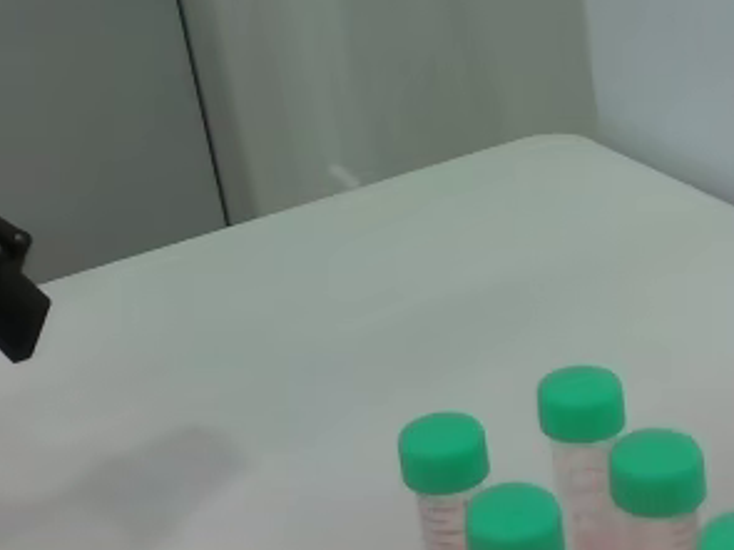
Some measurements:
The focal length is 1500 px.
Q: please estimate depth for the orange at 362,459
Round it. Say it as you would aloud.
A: Not in the image
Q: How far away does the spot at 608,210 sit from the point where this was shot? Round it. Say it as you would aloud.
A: Eighty-three centimetres
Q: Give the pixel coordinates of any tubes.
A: 578,491
